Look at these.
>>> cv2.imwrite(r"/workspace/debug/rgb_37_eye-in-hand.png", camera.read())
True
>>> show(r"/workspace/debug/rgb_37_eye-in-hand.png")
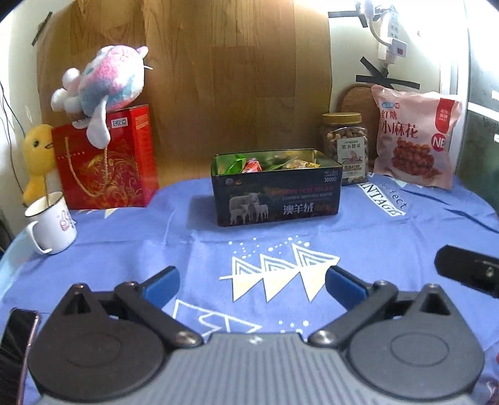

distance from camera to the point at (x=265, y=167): 45.4 centimeters
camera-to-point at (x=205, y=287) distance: 25.1 centimeters
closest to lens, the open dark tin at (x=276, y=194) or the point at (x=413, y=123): the open dark tin at (x=276, y=194)
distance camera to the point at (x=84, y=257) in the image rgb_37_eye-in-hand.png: 28.2 centimeters
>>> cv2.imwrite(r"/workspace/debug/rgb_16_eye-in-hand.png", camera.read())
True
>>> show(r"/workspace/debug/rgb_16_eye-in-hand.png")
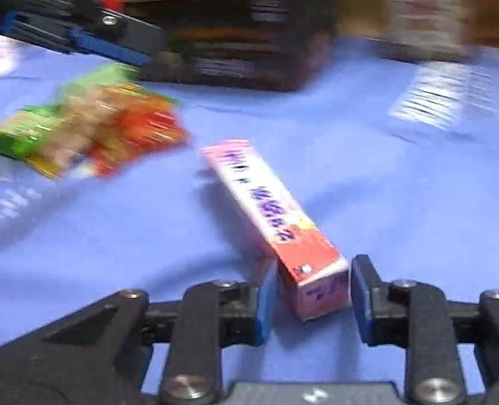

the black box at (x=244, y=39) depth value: 33.3 centimeters
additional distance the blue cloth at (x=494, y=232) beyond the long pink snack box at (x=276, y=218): 2.7 centimeters
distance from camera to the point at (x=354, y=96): 33.2 centimeters
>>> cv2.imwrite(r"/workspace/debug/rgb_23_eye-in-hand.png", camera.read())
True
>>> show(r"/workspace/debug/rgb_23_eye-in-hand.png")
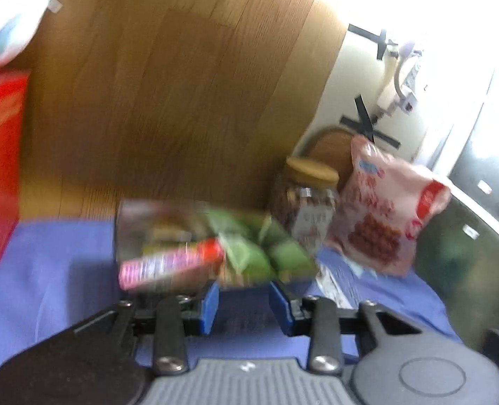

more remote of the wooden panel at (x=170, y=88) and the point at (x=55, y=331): the wooden panel at (x=170, y=88)
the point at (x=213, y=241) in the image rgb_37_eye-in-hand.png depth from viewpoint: 31.9 centimeters
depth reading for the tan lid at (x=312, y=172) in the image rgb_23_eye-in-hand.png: 37.3 centimeters
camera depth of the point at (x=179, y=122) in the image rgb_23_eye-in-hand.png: 33.0 centimeters
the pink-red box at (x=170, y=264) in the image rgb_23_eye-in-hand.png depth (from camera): 19.8 centimeters
